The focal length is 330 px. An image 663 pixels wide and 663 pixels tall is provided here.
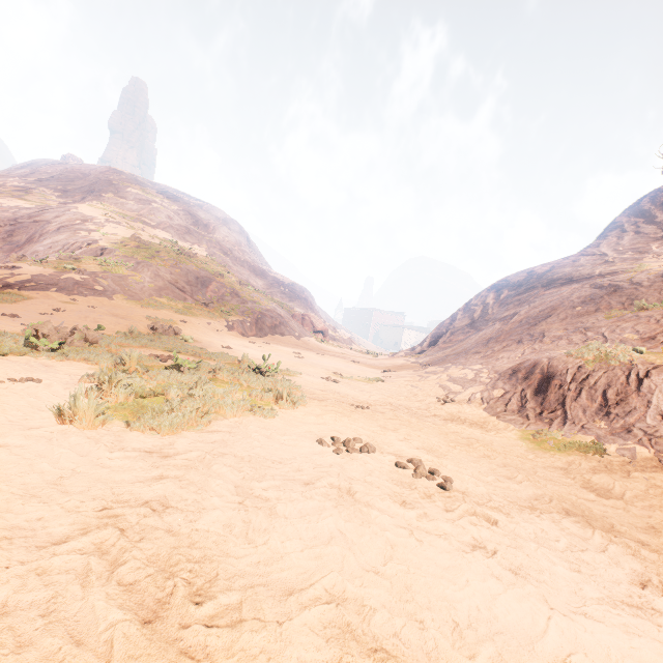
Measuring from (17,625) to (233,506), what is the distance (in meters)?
1.34

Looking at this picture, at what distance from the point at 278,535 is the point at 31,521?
153 centimetres

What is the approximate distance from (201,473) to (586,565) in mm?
3424

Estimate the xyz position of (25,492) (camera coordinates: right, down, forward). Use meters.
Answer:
(-2.12, 1.12, 2.30)

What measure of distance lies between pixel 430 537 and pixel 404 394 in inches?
313

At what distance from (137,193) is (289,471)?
63.3 m

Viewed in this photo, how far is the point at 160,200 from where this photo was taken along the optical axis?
56438 mm

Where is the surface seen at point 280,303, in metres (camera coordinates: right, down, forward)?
(-6.63, -3.68, 42.84)

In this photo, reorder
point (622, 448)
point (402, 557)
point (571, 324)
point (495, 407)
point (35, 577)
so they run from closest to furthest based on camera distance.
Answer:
point (35, 577) → point (402, 557) → point (622, 448) → point (495, 407) → point (571, 324)

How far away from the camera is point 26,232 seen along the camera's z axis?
98.8 ft

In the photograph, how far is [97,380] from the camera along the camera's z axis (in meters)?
5.17

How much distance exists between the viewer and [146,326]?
14211 mm

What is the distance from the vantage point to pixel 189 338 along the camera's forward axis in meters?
13.8

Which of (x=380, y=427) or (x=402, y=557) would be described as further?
(x=380, y=427)

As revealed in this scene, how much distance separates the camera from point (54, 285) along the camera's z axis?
16.6 meters

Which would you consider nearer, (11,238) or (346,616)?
(346,616)

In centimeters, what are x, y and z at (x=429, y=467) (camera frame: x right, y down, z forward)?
(127, 177, 430)

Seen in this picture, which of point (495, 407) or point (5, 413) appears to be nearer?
point (5, 413)

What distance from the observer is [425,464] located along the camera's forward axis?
14.7 feet

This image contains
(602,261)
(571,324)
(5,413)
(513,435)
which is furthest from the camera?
(602,261)

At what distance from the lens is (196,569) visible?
1.91m

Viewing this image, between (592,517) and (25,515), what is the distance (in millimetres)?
5317

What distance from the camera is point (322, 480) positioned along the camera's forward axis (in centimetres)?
336
